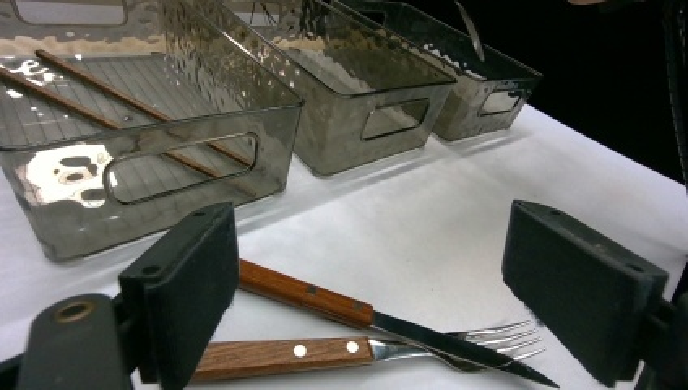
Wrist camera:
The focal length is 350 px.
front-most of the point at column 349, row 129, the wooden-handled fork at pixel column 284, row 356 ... The wooden-handled fork at pixel column 284, row 356.
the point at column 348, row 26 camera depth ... 44.7 cm.
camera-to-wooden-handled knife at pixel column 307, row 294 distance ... 19.6 cm.
